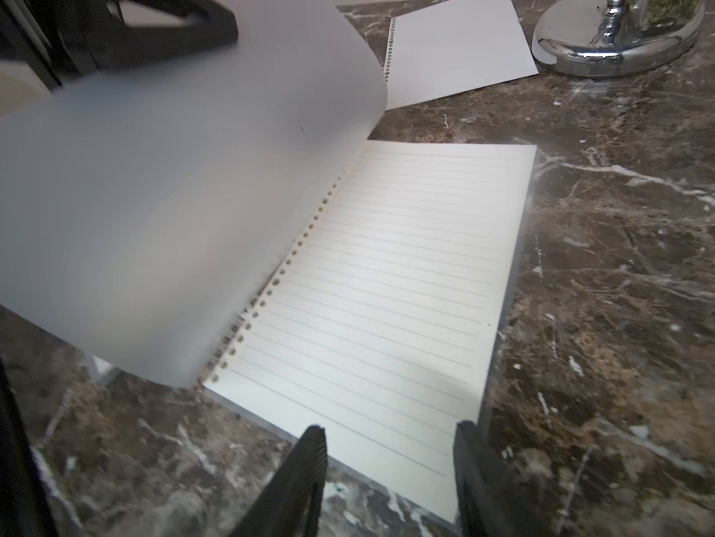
**Question:** Question for the scene: gripper goes 61 mm ahead in its facing direction — is the lined notebook seen at (360,351) still beyond it? Yes or no?
**Answer:** yes

**Question:** Compute the lateral displacement of the lined notebook seen at (360,351) from the center of the fingertips. No need to be exact.
**Answer:** left: 20 mm

